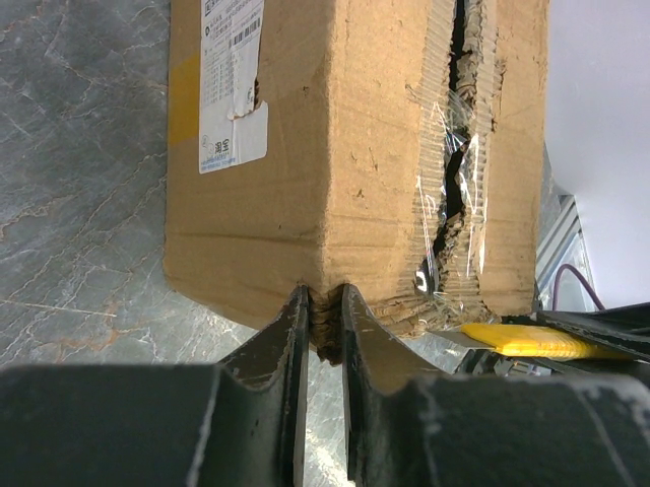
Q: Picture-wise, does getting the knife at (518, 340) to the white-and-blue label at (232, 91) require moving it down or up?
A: up
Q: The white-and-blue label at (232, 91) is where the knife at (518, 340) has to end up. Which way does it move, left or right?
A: left
